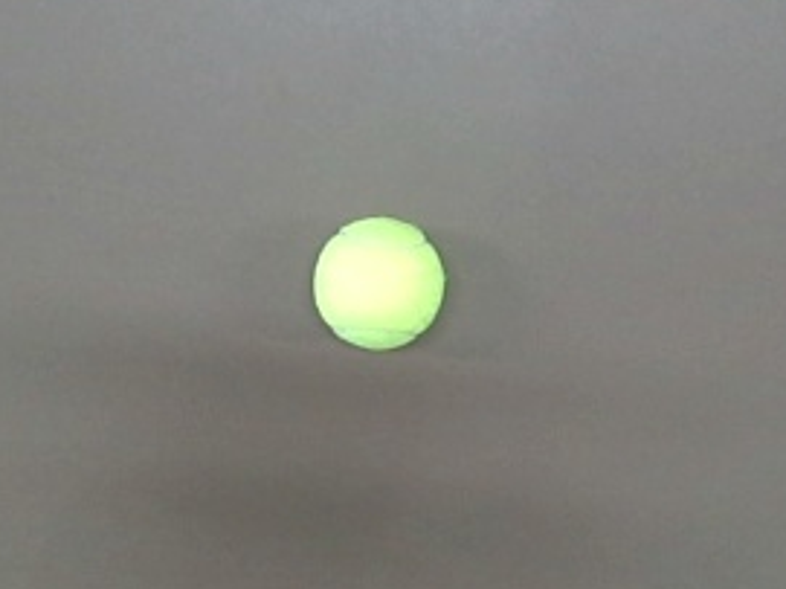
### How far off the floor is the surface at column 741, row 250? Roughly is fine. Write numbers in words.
zero centimetres

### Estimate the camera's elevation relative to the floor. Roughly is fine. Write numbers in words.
fifty-nine centimetres

